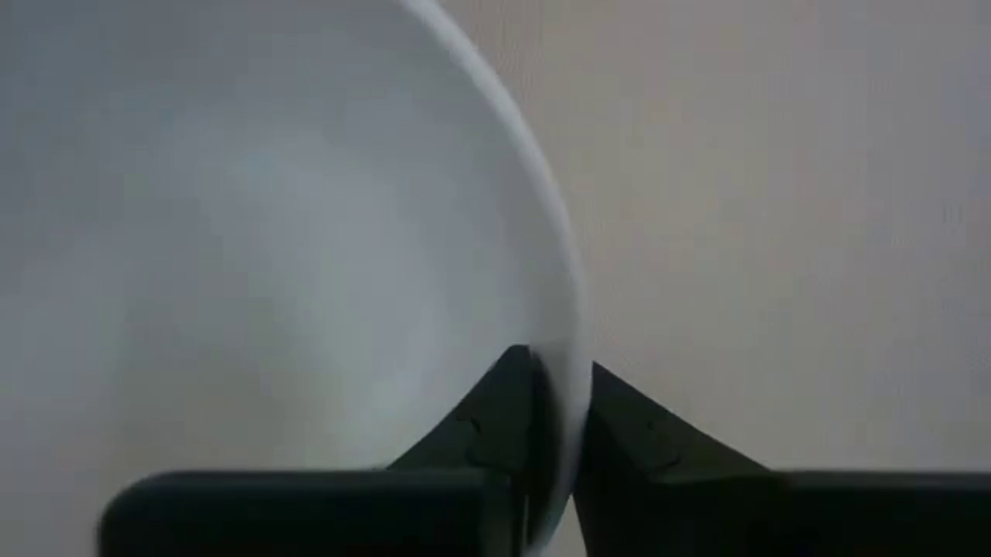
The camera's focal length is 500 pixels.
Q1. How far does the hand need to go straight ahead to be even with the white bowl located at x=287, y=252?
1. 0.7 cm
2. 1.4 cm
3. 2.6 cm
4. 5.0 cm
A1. 4

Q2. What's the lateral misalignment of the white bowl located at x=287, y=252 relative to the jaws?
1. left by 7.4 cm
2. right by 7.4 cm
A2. 1

